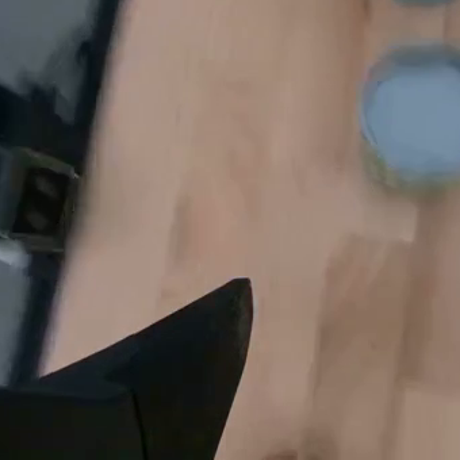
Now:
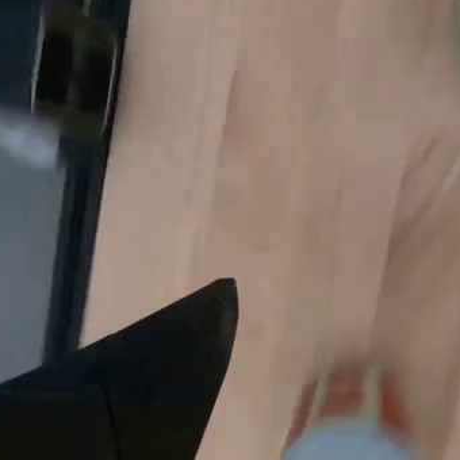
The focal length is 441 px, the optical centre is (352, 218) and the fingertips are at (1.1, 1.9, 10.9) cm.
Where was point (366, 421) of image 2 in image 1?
out of view
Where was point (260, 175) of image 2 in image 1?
[203, 280]
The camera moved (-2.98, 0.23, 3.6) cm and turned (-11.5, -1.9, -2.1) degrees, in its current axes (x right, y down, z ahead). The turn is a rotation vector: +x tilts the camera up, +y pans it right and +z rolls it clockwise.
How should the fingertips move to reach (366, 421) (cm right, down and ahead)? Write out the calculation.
Same point in image 1: out of view, so can't triangulate
Depth by eye ≈ 17.8 cm
Right of the camera = (x - centre x) × depth / focal length = (366 - 352) × 17.8 / 441 = 0.6 cm
Down from the camera = (y - centre y) × depth / focal length = (421 - 218) × 17.8 / 441 = 8.2 cm
Offset = (right, down, depth) - fingertips = (0.6, 8.2, 17.8) - (1.1, 1.9, 10.9) = (-0.5, 6.3, 6.9) cm
Between the fingers? no
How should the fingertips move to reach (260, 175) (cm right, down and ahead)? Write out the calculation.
Same point in image 1: (203, 280)
Lens distortion: small
Corrected for the turn = (203, 280) rotated by (11.5, 1.9, 2.1) degrees = (220, 186)
Parallax in x = 220 - 260 = -40 px
Pixels from centre = 220 - 352 = -132 px
Depth = (focal length × move right - pixels from centre × move ahead) / parallax = (441 × (-2.98) - (-132) × 3.6) / (-40) = (-1314.18 - (-475.2)) / (-40) = -838.98 / (-40) = 21.0 cm
Right of the camera = (x - centre x) × depth / focal length = (260 - 352) × 21.0 / 441 = -4.4 cm
Down from the camera = (y - centre y) × depth / focal length = (175 - 218) × 21.0 / 441 = -2.0 cm
Offset = (right, down, depth) - fingertips = (-4.4, -2.0, 21.0) - (1.1, 1.9, 10.9) = (-5.5, -3.9, 10.1) cm
Between the fingers? no
